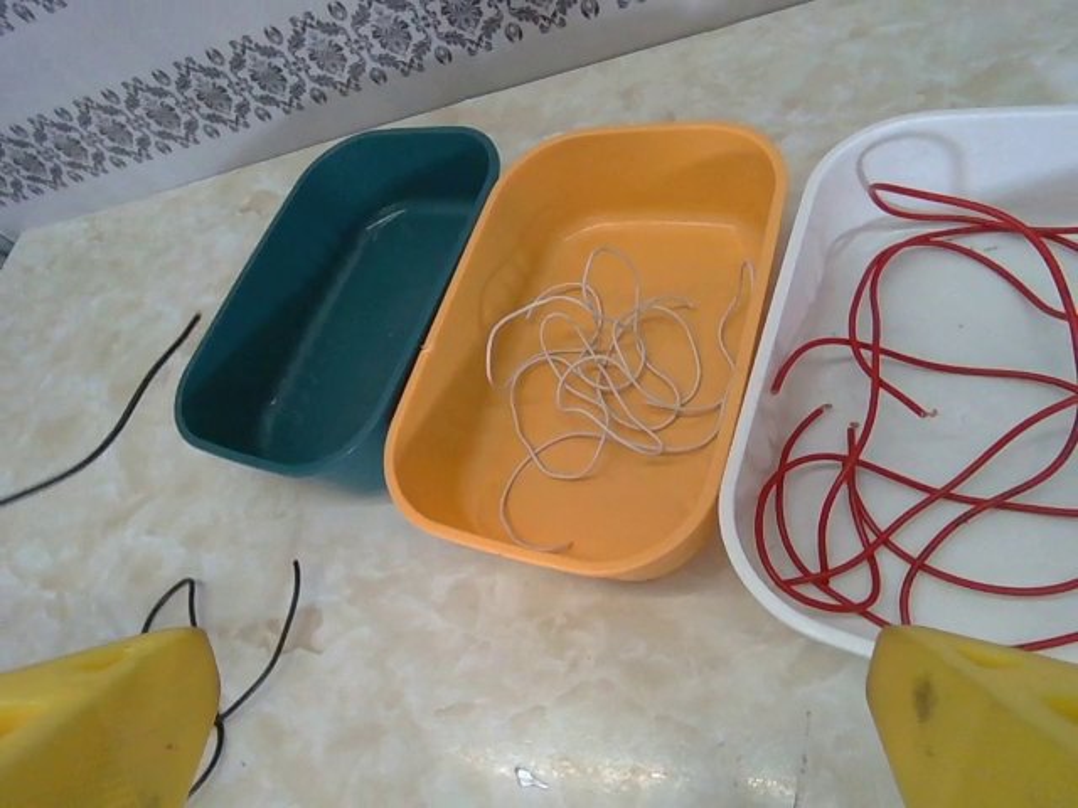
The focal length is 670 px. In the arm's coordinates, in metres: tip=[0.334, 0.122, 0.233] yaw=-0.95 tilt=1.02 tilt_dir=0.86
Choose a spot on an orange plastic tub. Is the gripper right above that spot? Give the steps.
Orange plastic tub: pixel (686, 197)
Spot straight below the gripper: (738, 746)
Error right in the image ~ 0.018 m (measured in the arm's xy plane; from this camera angle, the point appears left of the landing spot)
Error up in the image ~ 0.285 m
Image right, in the arm's axes = (cos(yaw), sin(yaw)) = (cos(-0.95), sin(-0.95)) = (0.582, -0.813)
Image up, in the arm's axes = (-sin(yaw), cos(yaw)) = (0.813, 0.582)
Move = error right * image right + error up * image up = 0.018 * (0.582, -0.813) + 0.285 * (0.813, 0.582) = (0.242, 0.151) m
Goal = tip + move = (0.334, 0.122) + (0.242, 0.151) = (0.576, 0.273) m
Length of the move = sqrt(0.242**2 + 0.151**2) = 0.285 m
Lined up (within 0.02 m)? 0.285 >= 0.02, so no
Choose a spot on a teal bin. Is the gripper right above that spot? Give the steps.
Teal bin: pixel (293, 379)
Spot straight below the gripper: (738, 746)
Error right in the image ~ -0.266 m
Error up in the image ~ 0.237 m
Image right, in the arm's axes = (cos(yaw), sin(yaw)) = (cos(-0.95), sin(-0.95)) = (0.582, -0.813)
Image up, in the arm's axes = (-sin(yaw), cos(yaw)) = (0.813, 0.582)
Move = error right * image right + error up * image up = -0.266 * (0.582, -0.813) + 0.237 * (0.813, 0.582) = (0.038, 0.354) m
Goal = tip + move = (0.334, 0.122) + (0.038, 0.354) = (0.372, 0.476) m
Length of the move = sqrt(0.038**2 + 0.354**2) = 0.356 m
Lined up (within 0.02 m)? 0.356 >= 0.02, so no
